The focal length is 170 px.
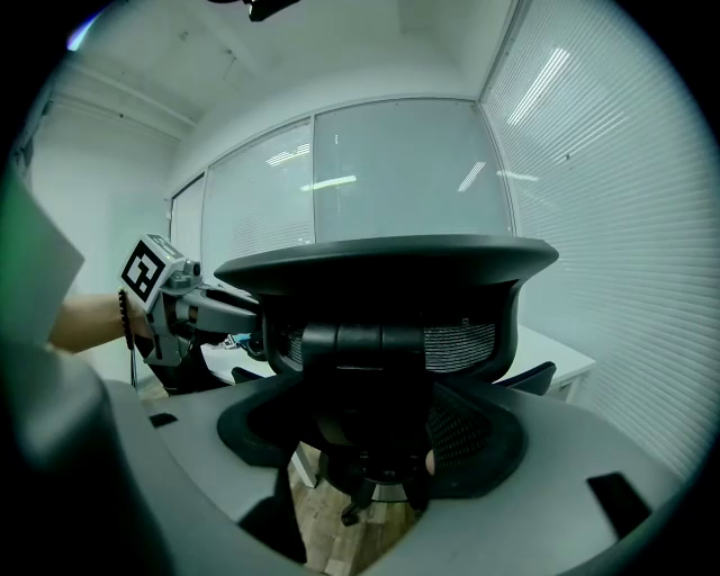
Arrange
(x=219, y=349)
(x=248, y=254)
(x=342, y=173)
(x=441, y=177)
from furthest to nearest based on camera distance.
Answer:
(x=248, y=254) → (x=342, y=173) → (x=441, y=177) → (x=219, y=349)

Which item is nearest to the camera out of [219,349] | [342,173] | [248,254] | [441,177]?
[219,349]

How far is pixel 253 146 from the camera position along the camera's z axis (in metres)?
1.090

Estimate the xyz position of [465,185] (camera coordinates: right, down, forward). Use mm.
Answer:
(628, -624, 859)

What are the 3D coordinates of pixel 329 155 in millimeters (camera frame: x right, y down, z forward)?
(-230, -900, 988)

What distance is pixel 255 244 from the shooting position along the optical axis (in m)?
1.131

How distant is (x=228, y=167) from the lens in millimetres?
1152

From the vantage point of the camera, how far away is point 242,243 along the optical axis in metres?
1.156

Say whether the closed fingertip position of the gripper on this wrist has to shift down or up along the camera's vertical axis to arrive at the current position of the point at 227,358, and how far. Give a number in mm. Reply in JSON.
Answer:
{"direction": "down", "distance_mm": 294}

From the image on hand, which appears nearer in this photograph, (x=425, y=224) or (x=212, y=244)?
(x=425, y=224)

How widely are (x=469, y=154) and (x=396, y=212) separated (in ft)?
2.158

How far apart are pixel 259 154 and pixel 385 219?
1.236 meters

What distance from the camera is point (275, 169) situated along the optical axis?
106.4 cm

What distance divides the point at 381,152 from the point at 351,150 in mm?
207

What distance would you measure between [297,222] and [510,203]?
4.536 feet

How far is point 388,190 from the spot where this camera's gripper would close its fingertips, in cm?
106.3

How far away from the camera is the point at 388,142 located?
3.002 feet

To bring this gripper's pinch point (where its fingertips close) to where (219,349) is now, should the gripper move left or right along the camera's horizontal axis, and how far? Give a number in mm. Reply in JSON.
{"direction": "left", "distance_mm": 793}

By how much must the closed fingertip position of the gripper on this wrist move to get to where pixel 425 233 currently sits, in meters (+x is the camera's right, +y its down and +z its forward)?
(0.372, -0.362, 0.820)

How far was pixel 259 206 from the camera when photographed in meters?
1.107

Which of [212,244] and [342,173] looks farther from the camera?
[212,244]

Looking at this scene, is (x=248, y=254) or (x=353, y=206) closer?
(x=353, y=206)

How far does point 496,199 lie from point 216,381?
69.21 inches

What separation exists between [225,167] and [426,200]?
71.89 inches

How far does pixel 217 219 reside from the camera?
1.201 meters

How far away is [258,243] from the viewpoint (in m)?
1.127

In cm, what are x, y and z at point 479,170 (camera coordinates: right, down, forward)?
(74.5, -74.1, 82.9)
